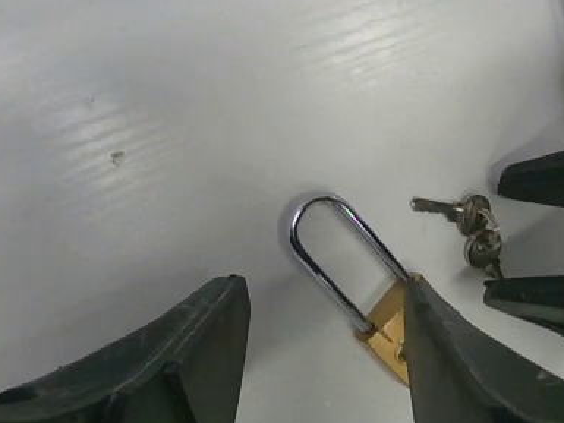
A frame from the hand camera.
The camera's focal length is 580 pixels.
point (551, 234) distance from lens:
22.4 cm
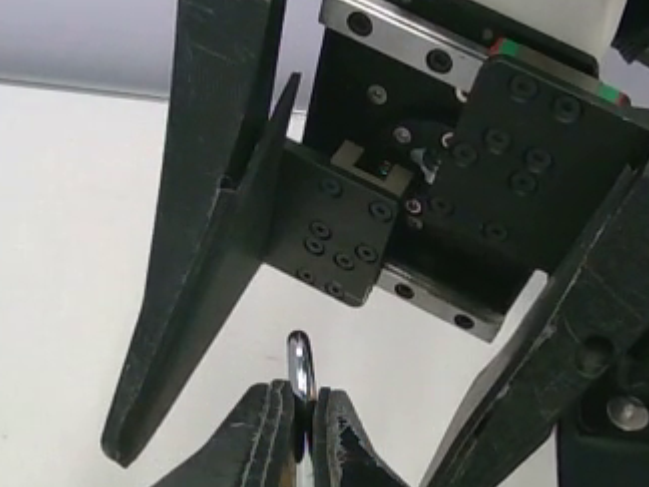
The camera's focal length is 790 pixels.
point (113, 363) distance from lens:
57.5 cm
